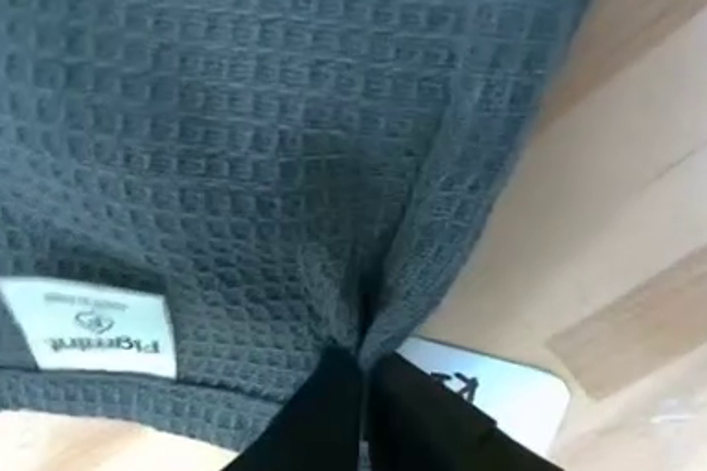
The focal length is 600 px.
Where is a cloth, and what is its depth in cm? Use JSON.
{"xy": [203, 122], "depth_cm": 9.6}
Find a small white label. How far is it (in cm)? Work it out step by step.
Position in the image: (96, 328)
Edge pixels: (16, 321), (172, 332)
Span in pixels = sqrt((172 - 16)^2 + (332 - 321)^2) = 156 px
Actual span: about 3.1 cm
Distance = focal length * actual span / span in pixels = 600 * 3.1 / 156 = 11.9 cm
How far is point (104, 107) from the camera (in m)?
0.095
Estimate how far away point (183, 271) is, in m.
0.108
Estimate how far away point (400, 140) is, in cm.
9.6
